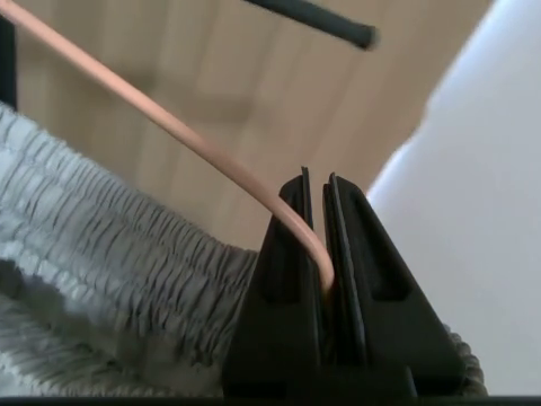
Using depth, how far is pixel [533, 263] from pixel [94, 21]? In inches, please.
33.1
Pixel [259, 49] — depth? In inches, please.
22.7
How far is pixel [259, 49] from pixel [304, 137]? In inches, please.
9.2
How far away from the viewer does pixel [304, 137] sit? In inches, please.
30.1
